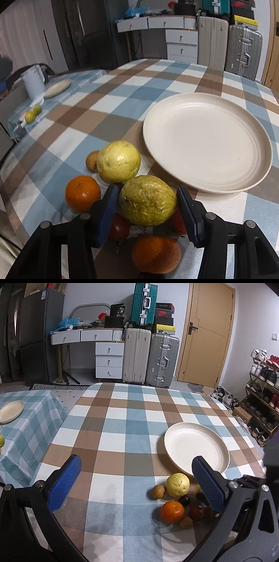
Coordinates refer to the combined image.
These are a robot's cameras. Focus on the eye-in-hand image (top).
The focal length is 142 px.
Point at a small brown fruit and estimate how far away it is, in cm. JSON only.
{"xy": [92, 160], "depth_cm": 16.7}
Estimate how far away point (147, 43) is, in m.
1.651
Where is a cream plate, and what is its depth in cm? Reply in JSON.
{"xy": [207, 142], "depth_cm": 19.6}
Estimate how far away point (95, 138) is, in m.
0.227
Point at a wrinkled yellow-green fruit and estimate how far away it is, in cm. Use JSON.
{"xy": [147, 200], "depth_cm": 10.3}
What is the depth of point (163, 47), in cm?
161.9
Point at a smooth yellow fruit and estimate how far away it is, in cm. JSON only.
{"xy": [118, 161], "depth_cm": 13.8}
